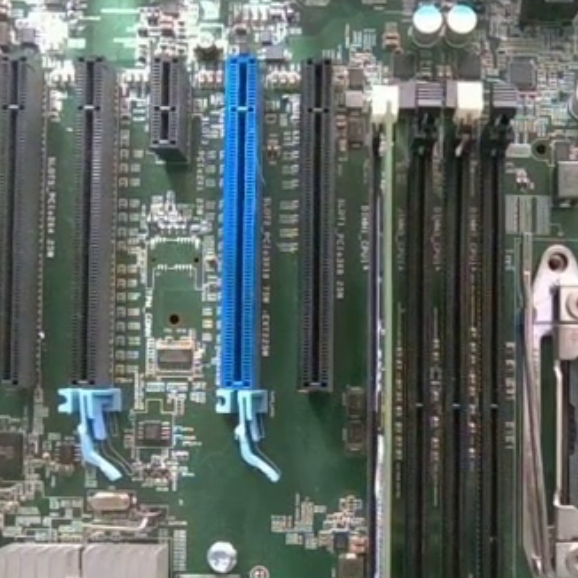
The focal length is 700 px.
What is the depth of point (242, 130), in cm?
19.1
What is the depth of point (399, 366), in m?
0.20
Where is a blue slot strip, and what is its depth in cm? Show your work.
Pixel: (240, 211)
Endpoints: (237, 391), (241, 55)
Size in the image = √((241 − 237)² + (391 − 55)²) = 336 px
Real size ≈ 9.1 cm
Depth = focal length × real size / size in the image = 700 × 9.1 / 336 = 19.0 cm
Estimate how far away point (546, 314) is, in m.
0.20
